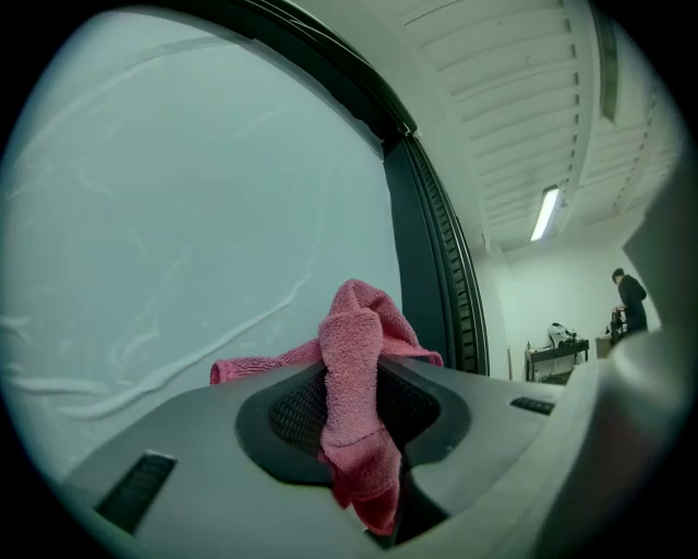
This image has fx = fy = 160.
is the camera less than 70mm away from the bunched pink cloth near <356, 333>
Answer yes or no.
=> No.
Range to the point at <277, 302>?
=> It's 97mm away.
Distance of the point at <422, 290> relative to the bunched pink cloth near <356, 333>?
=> Best guess: 148mm.
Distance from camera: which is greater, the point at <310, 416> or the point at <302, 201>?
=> I'd go with the point at <302, 201>.
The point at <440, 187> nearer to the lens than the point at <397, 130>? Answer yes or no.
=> Yes.
